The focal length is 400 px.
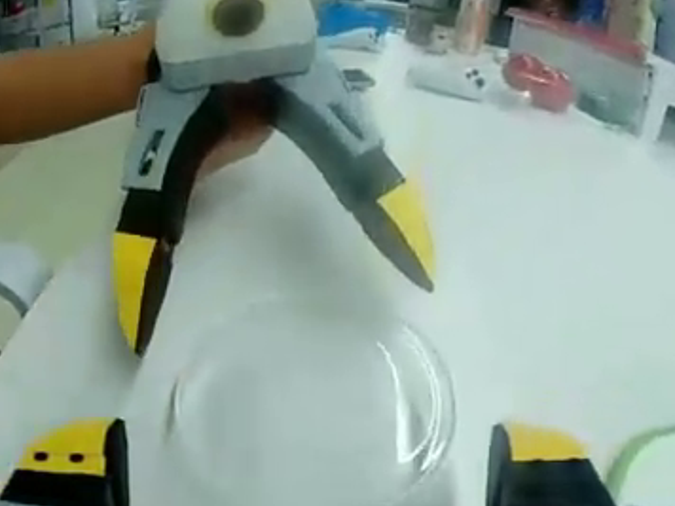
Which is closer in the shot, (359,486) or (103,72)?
(359,486)

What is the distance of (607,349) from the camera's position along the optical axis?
7.16 inches

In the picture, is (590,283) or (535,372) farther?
(590,283)

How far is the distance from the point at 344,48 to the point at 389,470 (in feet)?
2.893

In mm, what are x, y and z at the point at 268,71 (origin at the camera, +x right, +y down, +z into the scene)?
(-33, -88, 177)

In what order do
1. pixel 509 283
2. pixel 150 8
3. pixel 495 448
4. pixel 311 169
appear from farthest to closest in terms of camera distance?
pixel 311 169, pixel 509 283, pixel 150 8, pixel 495 448

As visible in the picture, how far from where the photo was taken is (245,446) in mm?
134

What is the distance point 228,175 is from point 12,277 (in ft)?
0.797

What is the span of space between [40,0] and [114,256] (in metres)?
5.102

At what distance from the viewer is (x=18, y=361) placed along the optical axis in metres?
0.141

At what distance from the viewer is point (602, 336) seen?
19.0cm

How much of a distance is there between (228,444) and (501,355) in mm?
130

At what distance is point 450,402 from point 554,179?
0.290m

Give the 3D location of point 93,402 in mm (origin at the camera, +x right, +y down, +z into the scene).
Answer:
(-100, 64, 135)

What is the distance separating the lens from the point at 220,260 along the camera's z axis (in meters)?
0.217

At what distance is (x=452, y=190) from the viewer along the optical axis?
30.8 cm

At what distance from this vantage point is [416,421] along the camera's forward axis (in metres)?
0.149

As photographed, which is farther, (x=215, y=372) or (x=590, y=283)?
(x=590, y=283)

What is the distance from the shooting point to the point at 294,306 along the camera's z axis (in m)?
0.195

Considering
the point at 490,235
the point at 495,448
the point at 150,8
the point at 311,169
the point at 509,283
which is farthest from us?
the point at 311,169

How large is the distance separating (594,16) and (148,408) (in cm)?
108.5

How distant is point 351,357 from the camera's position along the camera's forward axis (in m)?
0.173

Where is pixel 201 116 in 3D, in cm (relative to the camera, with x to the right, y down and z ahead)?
(-6.6, -6.7, 17.9)
